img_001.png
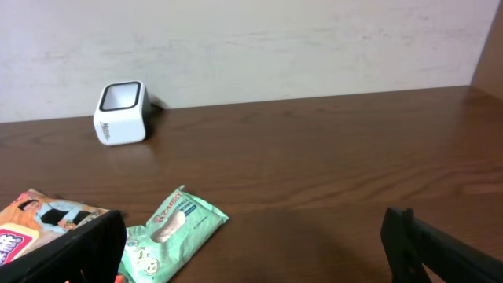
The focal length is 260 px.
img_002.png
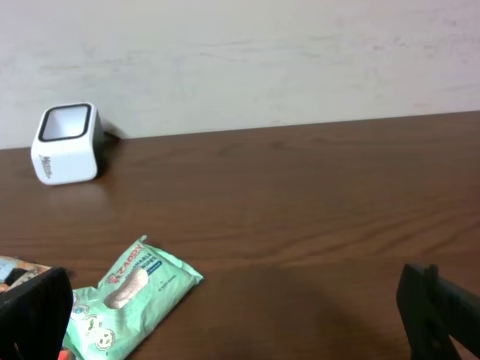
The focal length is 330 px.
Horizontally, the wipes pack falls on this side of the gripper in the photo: left
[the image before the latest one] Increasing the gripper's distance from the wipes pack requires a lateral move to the right.
